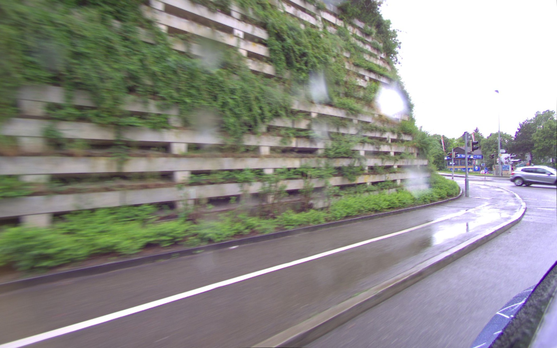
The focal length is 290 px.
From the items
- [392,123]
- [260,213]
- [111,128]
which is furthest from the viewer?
[392,123]

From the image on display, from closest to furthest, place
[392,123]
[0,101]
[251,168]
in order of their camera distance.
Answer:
1. [0,101]
2. [251,168]
3. [392,123]

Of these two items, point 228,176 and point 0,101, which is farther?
point 228,176

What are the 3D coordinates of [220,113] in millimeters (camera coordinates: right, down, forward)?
(-1283, -1315, 6857)

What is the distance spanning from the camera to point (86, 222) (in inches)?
185

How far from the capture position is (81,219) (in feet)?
15.6

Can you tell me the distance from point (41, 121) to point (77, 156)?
738 millimetres

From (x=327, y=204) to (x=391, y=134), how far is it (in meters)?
6.43

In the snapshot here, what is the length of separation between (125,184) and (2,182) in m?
1.60

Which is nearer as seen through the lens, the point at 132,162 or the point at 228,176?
the point at 132,162

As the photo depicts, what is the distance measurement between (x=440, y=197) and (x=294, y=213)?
28.1 ft

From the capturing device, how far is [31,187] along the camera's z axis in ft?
14.6

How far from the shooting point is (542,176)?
21519 mm

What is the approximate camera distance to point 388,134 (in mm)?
12439

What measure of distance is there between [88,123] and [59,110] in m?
0.44

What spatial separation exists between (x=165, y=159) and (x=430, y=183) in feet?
41.7

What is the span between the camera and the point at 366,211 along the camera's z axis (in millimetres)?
8905

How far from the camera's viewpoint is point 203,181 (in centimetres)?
618

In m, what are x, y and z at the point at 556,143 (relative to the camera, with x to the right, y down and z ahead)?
(70.49, -6.57, 72.12)

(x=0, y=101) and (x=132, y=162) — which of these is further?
(x=132, y=162)

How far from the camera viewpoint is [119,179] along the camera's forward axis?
547cm

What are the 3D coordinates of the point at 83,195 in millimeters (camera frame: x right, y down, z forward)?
(-3180, 399, 4797)

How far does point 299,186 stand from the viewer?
8.08m
